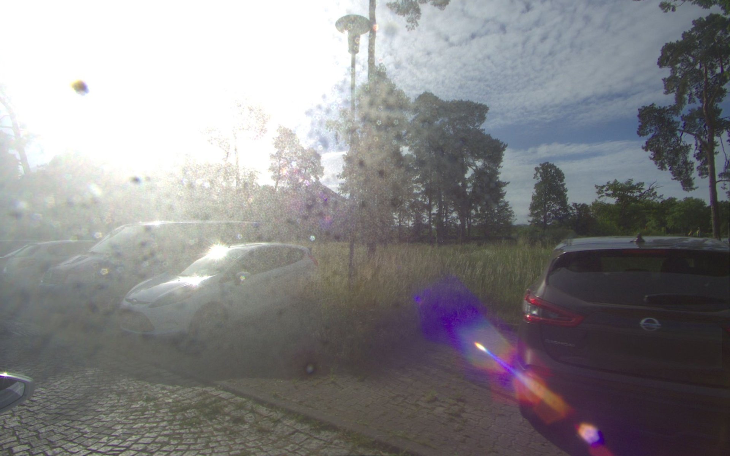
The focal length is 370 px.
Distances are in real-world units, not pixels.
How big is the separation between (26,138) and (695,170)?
65424 millimetres

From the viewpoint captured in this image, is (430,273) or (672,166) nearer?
(430,273)

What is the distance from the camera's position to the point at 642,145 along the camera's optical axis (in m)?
38.3

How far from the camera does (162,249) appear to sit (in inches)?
344

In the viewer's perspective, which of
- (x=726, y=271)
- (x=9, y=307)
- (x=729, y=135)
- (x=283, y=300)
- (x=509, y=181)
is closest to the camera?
(x=726, y=271)

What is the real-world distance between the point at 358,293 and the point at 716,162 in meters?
42.2

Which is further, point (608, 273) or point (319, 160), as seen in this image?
point (319, 160)

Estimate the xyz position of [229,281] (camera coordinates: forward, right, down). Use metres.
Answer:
(6.34, -2.30, 0.76)

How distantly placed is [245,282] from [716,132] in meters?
44.8

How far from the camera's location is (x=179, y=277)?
6.31 m

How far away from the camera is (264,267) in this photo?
750 cm

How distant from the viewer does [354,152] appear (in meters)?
6.72

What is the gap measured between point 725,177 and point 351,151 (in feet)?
142

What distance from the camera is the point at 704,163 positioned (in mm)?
36198

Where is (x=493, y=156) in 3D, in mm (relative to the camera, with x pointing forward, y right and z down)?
(45270, 15536, -9181)

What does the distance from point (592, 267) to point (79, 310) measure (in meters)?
7.83

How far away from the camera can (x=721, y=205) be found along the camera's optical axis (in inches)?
1299

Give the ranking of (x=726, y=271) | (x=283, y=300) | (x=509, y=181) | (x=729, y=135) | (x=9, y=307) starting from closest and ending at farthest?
(x=726, y=271) → (x=283, y=300) → (x=9, y=307) → (x=729, y=135) → (x=509, y=181)

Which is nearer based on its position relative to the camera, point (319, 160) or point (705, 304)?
point (705, 304)

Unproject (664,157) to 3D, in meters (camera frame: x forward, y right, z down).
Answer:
(37.59, 30.09, -7.46)

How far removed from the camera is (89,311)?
6.68m

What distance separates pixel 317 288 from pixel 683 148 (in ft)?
146

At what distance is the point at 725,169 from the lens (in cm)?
3410
